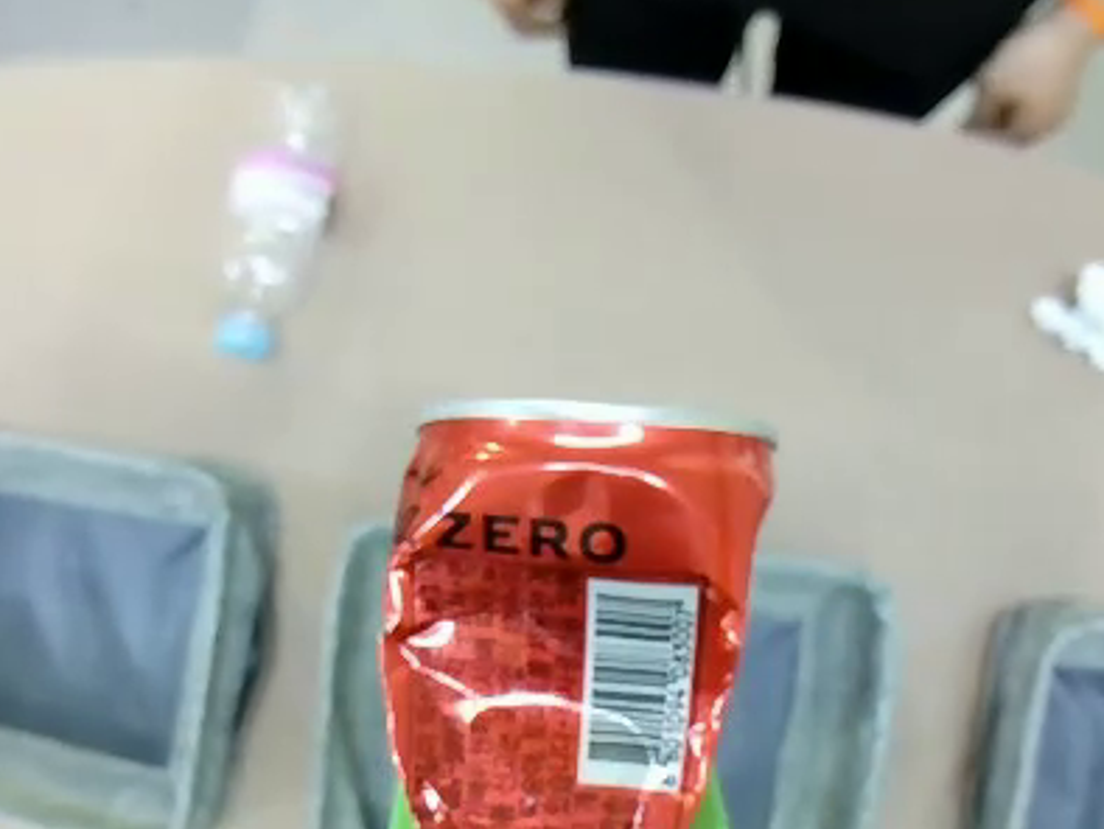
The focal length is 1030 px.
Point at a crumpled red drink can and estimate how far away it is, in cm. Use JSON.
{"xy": [581, 757], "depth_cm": 11.3}
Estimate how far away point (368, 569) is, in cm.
55.1
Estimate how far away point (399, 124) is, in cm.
59.8
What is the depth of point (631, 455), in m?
0.11
